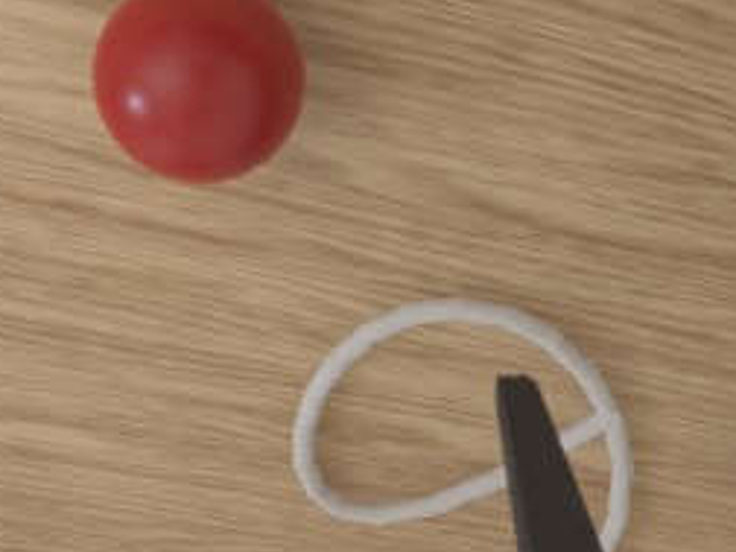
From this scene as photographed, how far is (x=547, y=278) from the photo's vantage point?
246mm

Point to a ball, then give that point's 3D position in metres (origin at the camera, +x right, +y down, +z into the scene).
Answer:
(200, 77), at (-0.030, -0.036, 0.166)

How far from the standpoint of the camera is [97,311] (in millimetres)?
252

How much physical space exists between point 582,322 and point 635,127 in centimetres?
6.1

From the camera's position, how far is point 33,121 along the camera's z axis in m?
0.216

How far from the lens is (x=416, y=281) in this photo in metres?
0.246

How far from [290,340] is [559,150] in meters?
0.091

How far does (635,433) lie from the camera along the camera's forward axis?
0.283 m

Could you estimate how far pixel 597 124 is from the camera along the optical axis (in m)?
0.217

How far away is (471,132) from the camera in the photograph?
219 mm

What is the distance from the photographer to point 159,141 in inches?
6.76

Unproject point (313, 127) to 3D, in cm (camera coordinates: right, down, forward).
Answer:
(-1.3, -3.5, 21.7)

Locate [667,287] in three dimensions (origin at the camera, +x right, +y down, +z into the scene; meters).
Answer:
(0.080, 0.003, 0.248)
